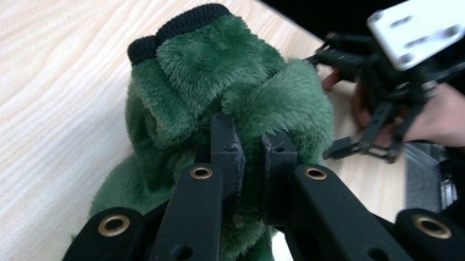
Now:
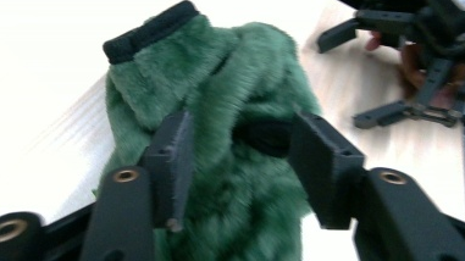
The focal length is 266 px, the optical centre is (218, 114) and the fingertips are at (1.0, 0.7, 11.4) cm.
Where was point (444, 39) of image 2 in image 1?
[388, 84]
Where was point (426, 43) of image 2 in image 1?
[373, 86]
